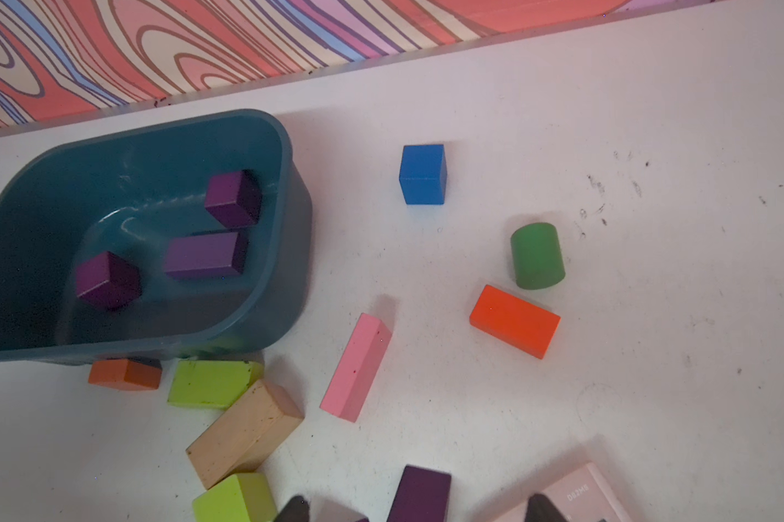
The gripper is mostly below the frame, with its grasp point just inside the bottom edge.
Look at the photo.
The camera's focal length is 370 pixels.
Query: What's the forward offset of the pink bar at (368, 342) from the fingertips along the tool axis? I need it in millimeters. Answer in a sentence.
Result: Ignoring sideways offset, the pink bar at (368, 342) is ahead of the fingertips along the tool axis by 133 millimeters.
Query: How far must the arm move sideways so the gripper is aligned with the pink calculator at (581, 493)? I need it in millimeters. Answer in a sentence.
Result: With respect to the gripper tips, the lateral displacement of the pink calculator at (581, 493) is 85 millimeters right.
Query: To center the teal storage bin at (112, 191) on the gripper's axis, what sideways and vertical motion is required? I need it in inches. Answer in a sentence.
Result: Aligning the claw with the teal storage bin at (112, 191) in gripper coordinates takes 10.7 inches left and 1.1 inches up.
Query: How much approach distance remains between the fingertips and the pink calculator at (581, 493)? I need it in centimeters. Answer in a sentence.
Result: The gripper's remaining advance to be level with the pink calculator at (581, 493) is 6.8 centimeters.
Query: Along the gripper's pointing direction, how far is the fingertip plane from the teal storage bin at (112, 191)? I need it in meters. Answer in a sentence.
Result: In the gripper's forward direction, the gap from the tips to the teal storage bin at (112, 191) measures 0.271 meters.
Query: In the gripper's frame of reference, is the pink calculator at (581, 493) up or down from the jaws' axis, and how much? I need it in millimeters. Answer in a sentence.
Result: For the arm to point straight at the pink calculator at (581, 493), its up/down shift in gripper coordinates is 78 millimeters down.
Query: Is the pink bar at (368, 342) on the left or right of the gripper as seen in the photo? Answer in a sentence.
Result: The side of the gripper that the pink bar at (368, 342) is on is the left.
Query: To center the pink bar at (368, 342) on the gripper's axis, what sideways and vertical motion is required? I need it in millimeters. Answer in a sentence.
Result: The sideways and vertical offset from the gripper's axis to the pink bar at (368, 342) is 30 millimeters left and 33 millimeters down.
